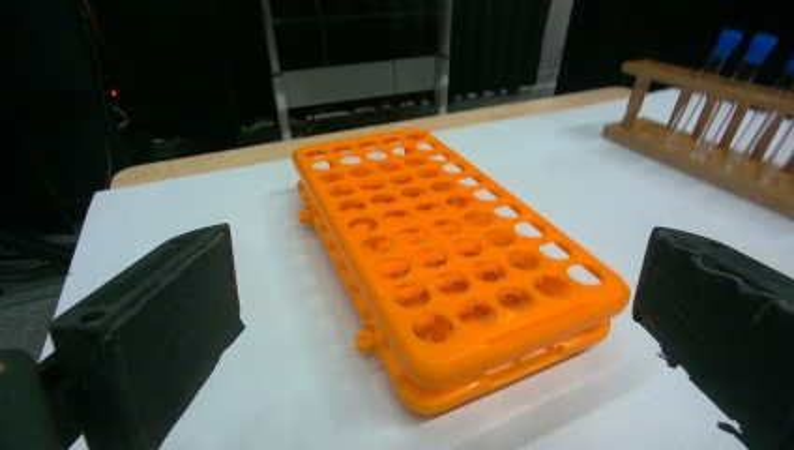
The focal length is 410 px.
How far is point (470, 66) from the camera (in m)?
2.41
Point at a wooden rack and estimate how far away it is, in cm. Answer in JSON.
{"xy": [637, 134], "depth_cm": 45.6}
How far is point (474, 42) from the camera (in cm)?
233.4
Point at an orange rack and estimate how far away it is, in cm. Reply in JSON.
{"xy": [484, 297], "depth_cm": 19.9}
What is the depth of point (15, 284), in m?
1.22
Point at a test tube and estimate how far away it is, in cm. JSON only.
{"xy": [729, 40], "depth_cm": 36.6}
